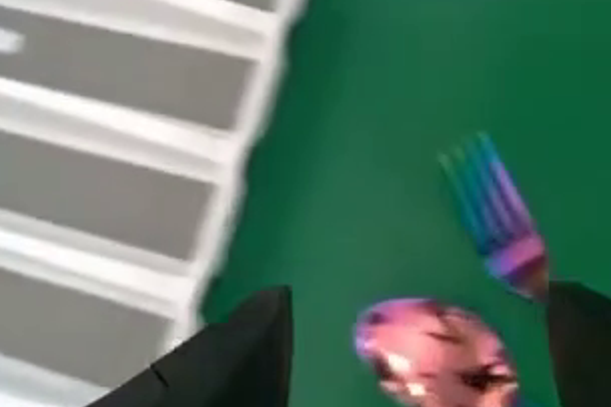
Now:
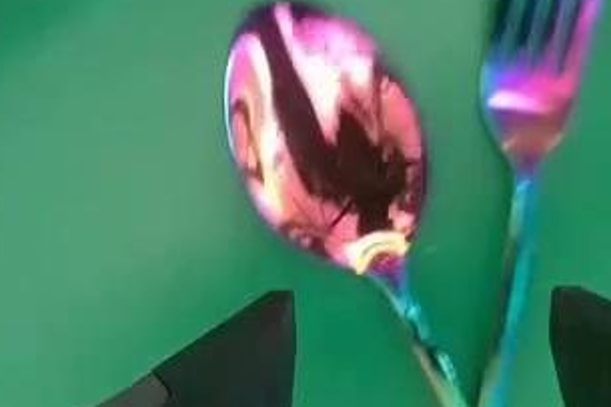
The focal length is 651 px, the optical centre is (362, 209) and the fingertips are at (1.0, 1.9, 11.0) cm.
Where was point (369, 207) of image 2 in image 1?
[484, 377]
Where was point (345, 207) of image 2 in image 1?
[473, 384]
